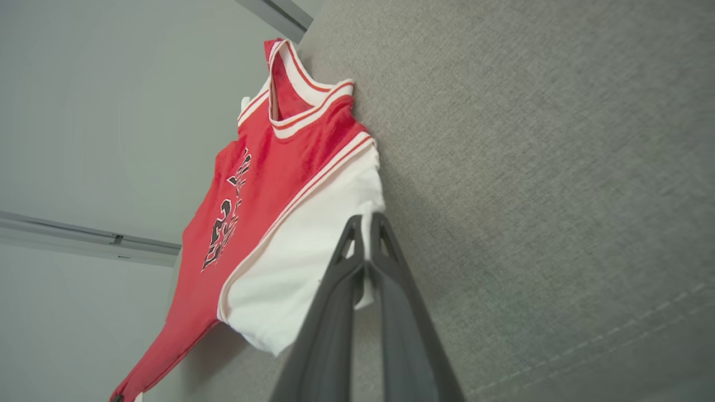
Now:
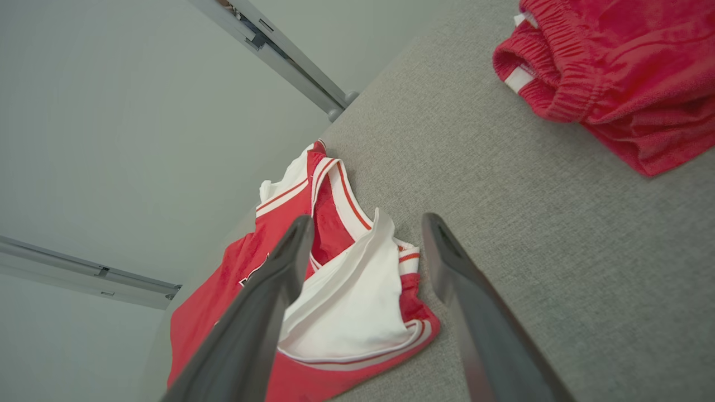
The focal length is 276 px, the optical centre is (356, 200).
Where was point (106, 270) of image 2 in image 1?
[120, 238]
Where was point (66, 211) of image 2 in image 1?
[71, 182]
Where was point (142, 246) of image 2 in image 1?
[150, 210]
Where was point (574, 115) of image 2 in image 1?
out of view
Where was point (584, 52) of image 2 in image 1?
out of view
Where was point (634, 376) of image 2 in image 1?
[542, 131]
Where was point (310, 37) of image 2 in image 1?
out of view
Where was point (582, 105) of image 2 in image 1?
out of view
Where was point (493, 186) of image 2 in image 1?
[428, 23]
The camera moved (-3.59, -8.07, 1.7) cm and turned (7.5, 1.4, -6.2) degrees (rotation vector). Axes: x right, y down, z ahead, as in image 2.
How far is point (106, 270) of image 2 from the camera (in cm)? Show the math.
Match in image 1: (120, 238)
Lens distortion: too large to triangulate
Estimated depth ≈ 99.4 cm
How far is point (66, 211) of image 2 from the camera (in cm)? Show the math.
Match in image 1: (71, 182)
Lens distortion: too large to triangulate
Estimated depth ≈ 80.4 cm
